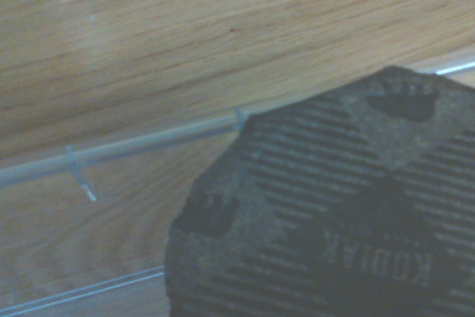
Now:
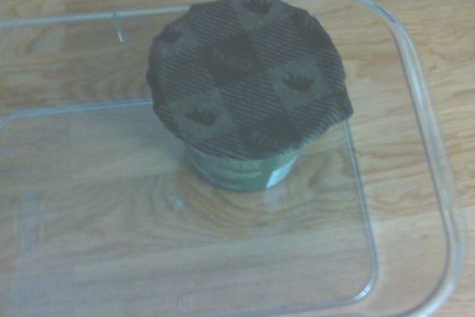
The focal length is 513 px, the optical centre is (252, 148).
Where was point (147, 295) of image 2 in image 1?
out of view
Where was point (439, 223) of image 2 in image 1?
out of view
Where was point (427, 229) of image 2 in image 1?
out of view
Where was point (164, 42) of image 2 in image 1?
[199, 232]
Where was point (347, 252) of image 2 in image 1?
out of view
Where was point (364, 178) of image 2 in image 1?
out of view
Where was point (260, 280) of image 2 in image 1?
out of view
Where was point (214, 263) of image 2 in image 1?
out of view
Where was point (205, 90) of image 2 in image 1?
out of view
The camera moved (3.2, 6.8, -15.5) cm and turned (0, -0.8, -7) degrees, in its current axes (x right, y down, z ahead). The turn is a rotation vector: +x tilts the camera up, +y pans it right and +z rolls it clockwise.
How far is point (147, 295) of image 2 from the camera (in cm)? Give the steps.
In image 1: out of view, so can't triangulate
Depth ≈ 29.4 cm
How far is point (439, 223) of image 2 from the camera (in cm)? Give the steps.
In image 1: out of view, so can't triangulate
Depth ≈ 32.2 cm
